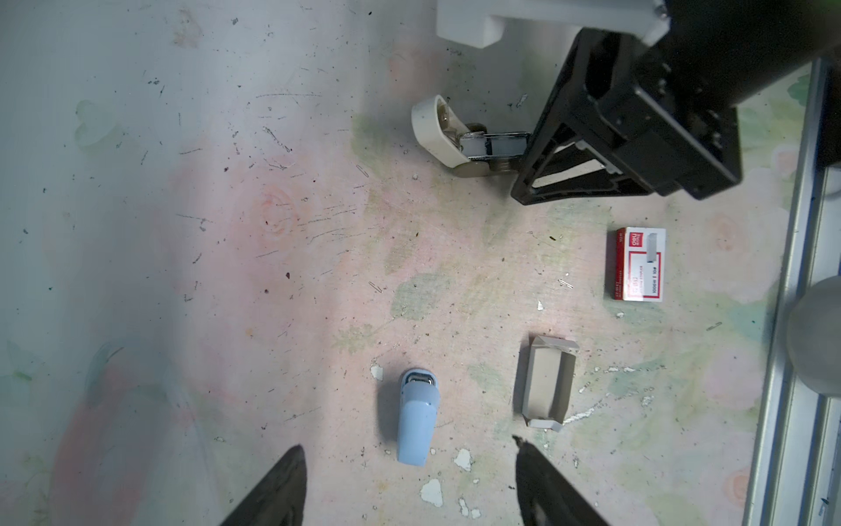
Input: Which side edge, left or right, could the red-and-white box at pixel (637, 264) reach with the shorter sideways trip?
Output: right
Input: For someone behind the camera facing the same way, is the red-and-white box at pixel (637, 264) on their right-hand side?
Output: yes
